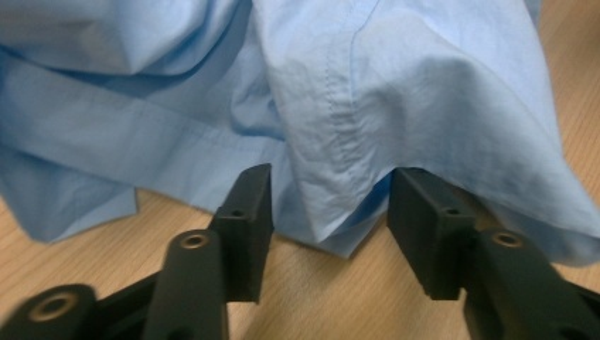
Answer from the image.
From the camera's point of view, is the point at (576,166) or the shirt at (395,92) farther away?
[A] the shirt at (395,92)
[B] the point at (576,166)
B
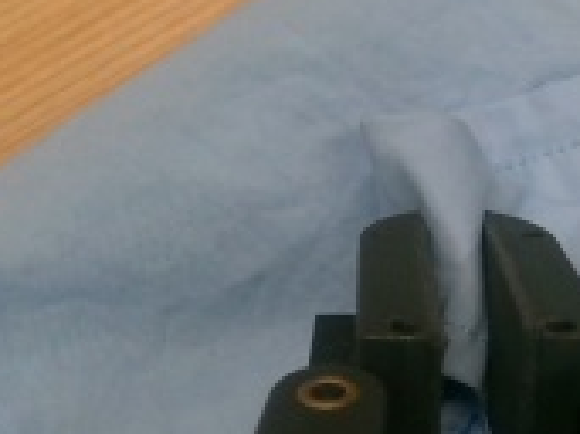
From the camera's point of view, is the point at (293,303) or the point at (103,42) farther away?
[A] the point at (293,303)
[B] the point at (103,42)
B
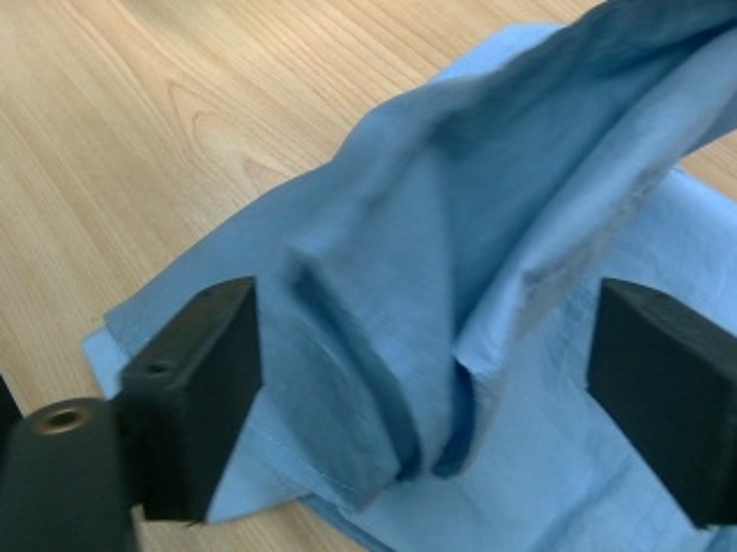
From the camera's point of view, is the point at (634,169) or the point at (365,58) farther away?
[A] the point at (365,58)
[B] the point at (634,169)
A
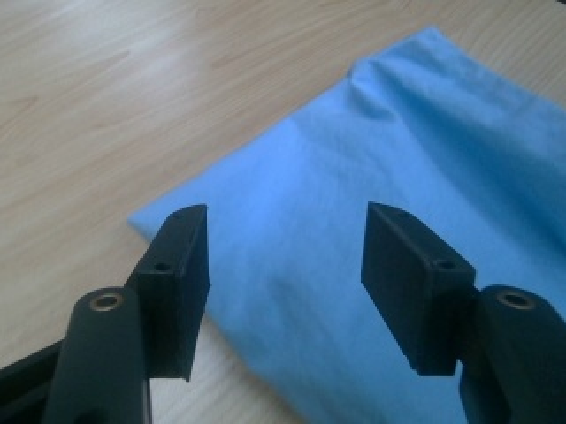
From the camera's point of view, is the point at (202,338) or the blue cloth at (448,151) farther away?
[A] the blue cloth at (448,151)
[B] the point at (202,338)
A
